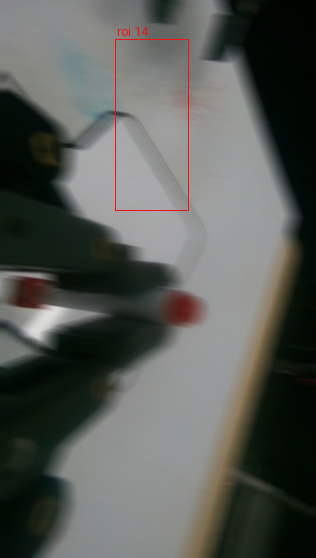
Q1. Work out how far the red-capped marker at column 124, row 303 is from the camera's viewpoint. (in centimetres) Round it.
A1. 10 centimetres

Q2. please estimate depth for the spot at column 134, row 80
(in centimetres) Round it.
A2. 27 centimetres

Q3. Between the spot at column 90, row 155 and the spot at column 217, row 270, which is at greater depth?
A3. the spot at column 217, row 270

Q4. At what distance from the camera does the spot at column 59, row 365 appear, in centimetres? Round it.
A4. 7 centimetres

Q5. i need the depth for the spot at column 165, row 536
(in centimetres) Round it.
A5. 29 centimetres

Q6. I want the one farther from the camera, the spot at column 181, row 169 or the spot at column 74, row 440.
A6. the spot at column 181, row 169

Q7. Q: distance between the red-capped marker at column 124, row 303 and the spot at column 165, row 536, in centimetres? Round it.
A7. 32 centimetres

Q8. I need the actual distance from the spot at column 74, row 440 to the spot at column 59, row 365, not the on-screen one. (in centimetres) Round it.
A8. 18 centimetres

